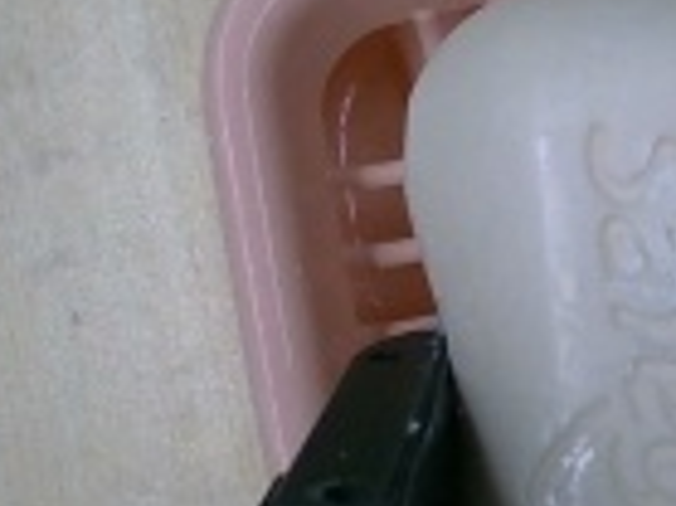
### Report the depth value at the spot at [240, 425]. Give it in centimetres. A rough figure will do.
15 centimetres

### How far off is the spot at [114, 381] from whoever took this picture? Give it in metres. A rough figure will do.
0.15 metres

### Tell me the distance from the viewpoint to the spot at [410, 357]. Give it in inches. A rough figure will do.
4 inches

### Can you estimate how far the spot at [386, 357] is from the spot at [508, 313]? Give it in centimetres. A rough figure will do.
2 centimetres

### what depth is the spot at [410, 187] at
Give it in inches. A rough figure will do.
3 inches

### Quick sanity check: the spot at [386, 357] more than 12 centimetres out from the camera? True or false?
false

